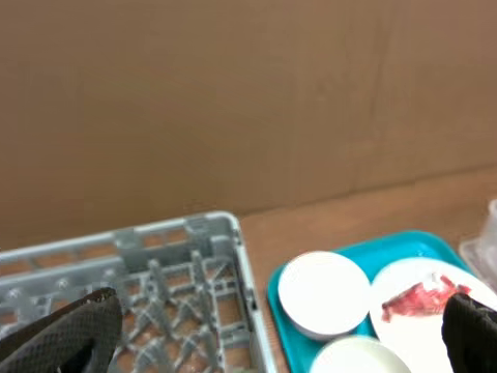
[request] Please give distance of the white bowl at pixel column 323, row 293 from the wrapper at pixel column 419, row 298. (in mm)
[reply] 140
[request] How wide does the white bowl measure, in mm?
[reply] 118
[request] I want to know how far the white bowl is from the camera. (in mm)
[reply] 444
